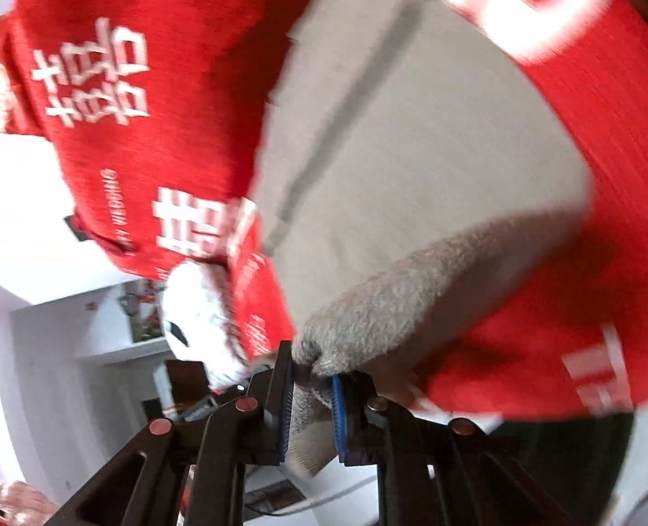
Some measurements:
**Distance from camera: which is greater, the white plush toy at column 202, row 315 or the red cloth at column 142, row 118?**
white plush toy

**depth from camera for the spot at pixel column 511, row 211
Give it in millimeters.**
110

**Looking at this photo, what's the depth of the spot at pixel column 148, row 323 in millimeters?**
2739

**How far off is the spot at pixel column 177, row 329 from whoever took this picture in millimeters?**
1077

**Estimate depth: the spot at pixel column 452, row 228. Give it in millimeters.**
143

